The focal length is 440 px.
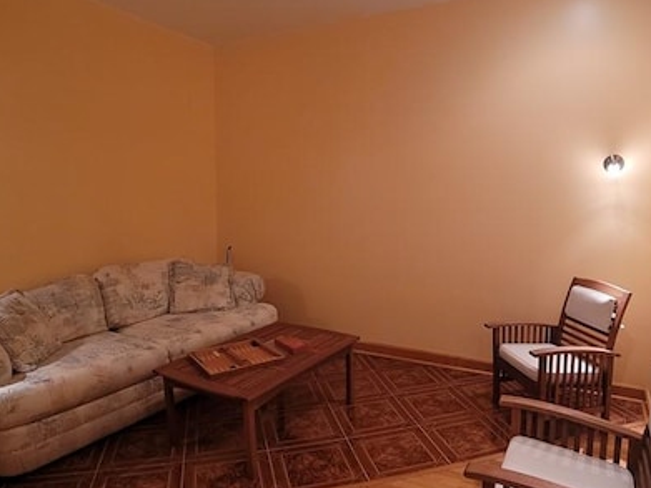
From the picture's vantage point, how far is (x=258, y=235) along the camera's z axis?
15.0 ft

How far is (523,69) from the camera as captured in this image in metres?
3.11

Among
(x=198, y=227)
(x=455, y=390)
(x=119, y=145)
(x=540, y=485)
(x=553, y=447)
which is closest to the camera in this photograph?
(x=540, y=485)

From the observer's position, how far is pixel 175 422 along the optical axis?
2.67 metres

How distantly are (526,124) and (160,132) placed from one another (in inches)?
125

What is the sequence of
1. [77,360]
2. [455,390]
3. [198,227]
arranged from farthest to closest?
[198,227] → [455,390] → [77,360]

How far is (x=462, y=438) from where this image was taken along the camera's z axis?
259 cm

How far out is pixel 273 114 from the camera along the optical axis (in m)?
4.31

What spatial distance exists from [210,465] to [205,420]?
1.69 feet

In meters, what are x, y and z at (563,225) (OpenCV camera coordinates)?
(1.77, -0.14, 3.07)

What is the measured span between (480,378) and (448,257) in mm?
992

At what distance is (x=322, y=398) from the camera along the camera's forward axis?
315cm

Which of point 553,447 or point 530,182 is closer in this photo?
point 553,447

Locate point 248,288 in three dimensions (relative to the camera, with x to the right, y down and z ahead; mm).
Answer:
(-648, 390, 3942)

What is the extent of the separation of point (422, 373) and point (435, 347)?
293 mm

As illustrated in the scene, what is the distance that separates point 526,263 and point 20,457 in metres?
3.29

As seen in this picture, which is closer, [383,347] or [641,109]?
[641,109]

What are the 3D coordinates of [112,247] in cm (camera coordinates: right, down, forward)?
(-175, 2, 386)

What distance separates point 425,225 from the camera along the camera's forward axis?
3.64 meters

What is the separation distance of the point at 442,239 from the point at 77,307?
273 cm

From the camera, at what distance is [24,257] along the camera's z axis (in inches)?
130

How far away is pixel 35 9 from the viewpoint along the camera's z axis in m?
3.25

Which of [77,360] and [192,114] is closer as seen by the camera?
[77,360]
